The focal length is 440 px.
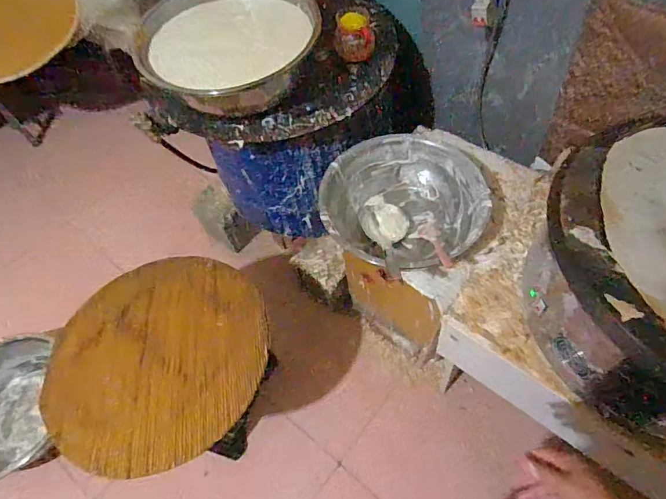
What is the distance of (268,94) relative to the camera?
98.2 cm

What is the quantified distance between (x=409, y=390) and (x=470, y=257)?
0.641 metres

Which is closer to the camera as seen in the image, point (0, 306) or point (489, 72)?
point (489, 72)

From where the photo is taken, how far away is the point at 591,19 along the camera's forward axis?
2.836ft

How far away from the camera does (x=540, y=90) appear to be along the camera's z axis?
1.073 meters

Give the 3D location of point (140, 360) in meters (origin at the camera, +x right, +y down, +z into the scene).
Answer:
(-0.432, 0.253, 1.087)

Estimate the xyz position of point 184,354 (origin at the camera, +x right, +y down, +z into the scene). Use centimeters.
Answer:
(-33.6, 24.3, 108.3)

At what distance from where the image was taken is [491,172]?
1081 mm

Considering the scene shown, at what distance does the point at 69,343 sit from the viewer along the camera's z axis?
1.113 m

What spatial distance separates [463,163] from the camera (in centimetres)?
101.1

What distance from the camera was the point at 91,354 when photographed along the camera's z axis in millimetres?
1090

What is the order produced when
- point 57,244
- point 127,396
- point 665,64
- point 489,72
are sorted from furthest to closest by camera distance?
point 57,244 → point 489,72 → point 127,396 → point 665,64

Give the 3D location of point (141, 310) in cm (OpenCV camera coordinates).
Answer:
(-45.5, 14.8, 114.7)

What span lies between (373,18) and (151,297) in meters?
0.877

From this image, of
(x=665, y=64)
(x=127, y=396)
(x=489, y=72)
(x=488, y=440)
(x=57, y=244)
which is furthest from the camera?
(x=57, y=244)

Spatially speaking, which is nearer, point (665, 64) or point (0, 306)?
point (665, 64)

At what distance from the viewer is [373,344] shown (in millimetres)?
1506

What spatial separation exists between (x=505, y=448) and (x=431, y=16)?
126.1cm

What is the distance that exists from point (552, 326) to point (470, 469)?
0.791m

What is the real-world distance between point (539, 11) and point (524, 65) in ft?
0.469

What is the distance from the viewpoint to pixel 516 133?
1207mm

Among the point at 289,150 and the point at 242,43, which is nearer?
the point at 242,43

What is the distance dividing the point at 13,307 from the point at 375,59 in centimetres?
166.2
